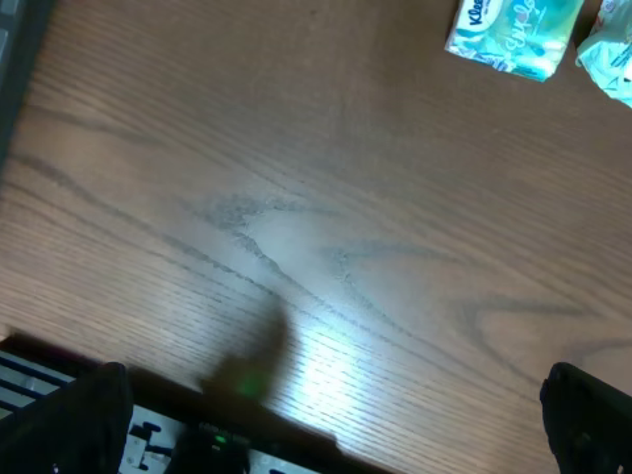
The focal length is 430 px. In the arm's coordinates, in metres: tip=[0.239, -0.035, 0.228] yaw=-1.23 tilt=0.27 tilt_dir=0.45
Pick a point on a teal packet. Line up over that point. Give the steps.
Teal packet: pixel (628, 50)
Going straight down, the gripper lands at: (339, 222)
Error right in the image: about 0.176 m
Error up in the image: about 0.116 m
Image right, in the arm's axes = (cos(yaw), sin(yaw)) = (cos(-1.23), sin(-1.23)) = (0.334, -0.942)
Image up, in the arm's axes = (-sin(yaw), cos(yaw)) = (0.942, 0.334)
Move = error right * image right + error up * image up = 0.176 * (0.334, -0.942) + 0.116 * (0.942, 0.334) = (0.168, -0.127) m
Goal = tip + move = (0.239, -0.035) + (0.168, -0.127) = (0.407, -0.162) m
Distance to move = sqrt(0.168^2 + (-0.127)^2) = 0.211 m
Lined up to begin with (within 0.02 m)? 0.211 >= 0.02, so no
